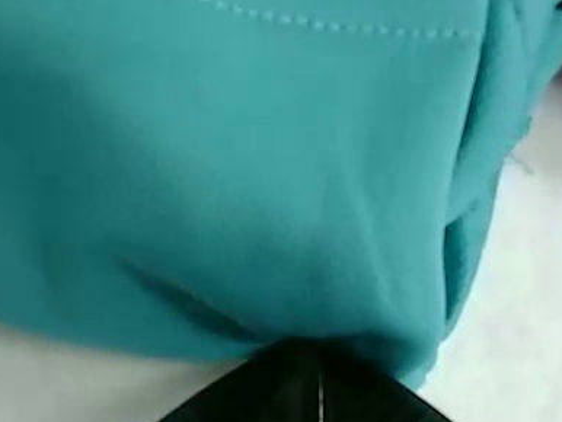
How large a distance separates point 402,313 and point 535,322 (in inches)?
1.28

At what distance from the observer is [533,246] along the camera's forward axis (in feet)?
0.40

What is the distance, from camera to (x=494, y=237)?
12.2 cm

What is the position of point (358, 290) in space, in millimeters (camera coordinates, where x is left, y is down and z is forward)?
(-13, 13, 107)

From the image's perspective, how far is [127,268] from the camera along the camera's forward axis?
0.12 metres

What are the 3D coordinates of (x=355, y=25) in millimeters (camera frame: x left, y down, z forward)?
(-13, -31, 112)

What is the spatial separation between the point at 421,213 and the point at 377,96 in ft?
0.07

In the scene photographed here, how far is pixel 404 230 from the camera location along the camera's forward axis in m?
0.11

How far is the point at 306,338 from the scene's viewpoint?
0.12 m

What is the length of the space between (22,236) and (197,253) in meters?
0.03

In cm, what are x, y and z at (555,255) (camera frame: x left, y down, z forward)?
(-5.3, 0.8, 12.2)

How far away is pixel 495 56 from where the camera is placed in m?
0.11

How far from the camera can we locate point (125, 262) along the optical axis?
0.12 m

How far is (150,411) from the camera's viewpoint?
0.12m

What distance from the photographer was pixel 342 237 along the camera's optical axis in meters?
0.11

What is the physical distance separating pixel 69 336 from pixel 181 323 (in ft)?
0.06

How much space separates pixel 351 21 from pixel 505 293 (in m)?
0.06
